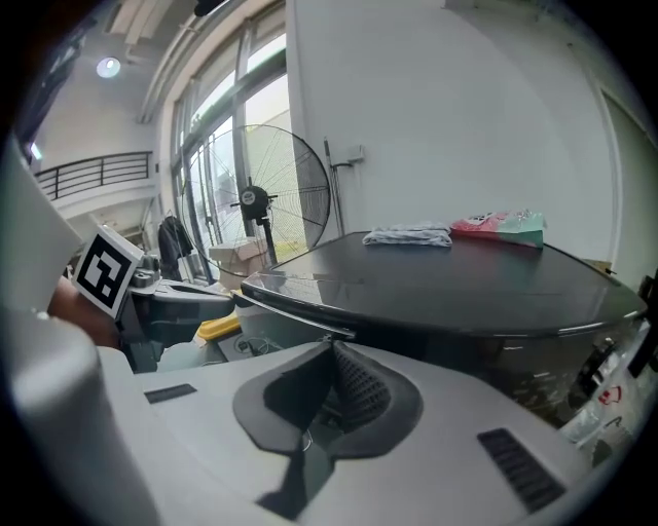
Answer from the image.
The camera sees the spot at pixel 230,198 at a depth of 65.8 inches.
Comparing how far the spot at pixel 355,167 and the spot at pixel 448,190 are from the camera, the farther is the spot at pixel 355,167.
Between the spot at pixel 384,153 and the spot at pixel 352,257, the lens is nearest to the spot at pixel 352,257.
